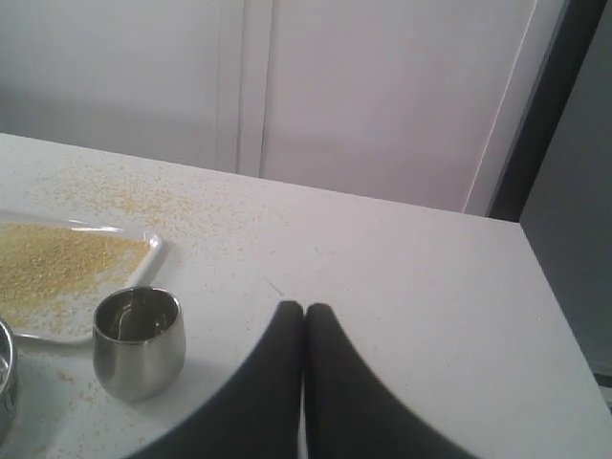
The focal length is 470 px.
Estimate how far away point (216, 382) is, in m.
0.44
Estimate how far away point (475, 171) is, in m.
1.08
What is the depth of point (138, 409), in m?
0.41
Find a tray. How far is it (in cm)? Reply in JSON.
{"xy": [71, 315], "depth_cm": 48.3}
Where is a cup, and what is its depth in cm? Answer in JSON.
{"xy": [139, 327], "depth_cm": 42.8}
